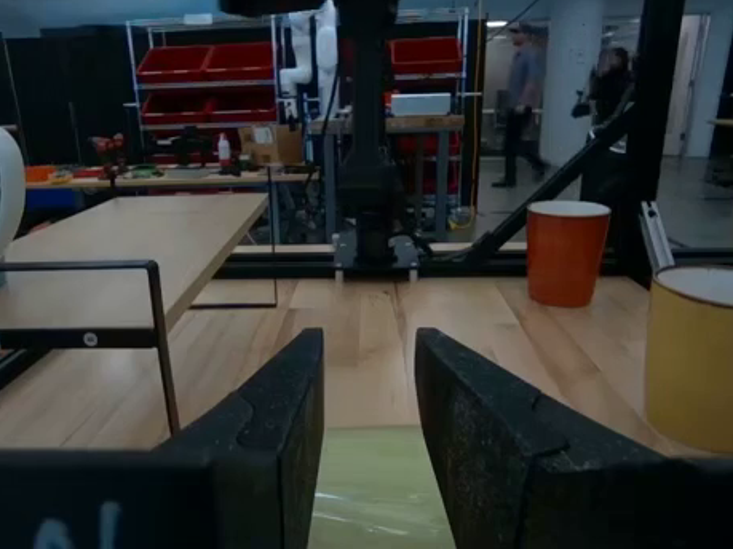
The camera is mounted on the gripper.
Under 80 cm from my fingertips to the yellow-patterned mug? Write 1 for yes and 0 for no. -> 1
